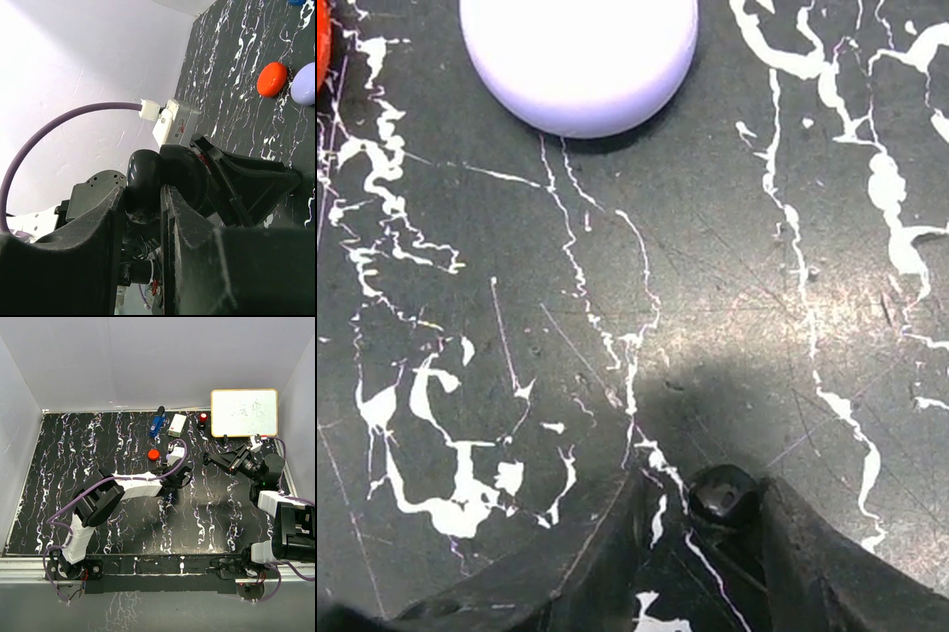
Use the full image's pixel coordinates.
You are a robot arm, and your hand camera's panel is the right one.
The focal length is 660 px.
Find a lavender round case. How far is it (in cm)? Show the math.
Pixel: (579, 59)
Edge pixels: (475, 69), (688, 69)
Span in pixels = 688 − 475 = 213 px
Actual span ≈ 4.4 cm
Distance = focal length × actual span / span in pixels = 660 × 4.4 / 213 = 13.6 cm
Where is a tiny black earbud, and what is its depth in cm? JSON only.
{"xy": [721, 493], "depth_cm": 14.8}
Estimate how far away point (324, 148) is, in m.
0.149
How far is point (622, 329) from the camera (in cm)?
15.1
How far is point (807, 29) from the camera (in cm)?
15.0
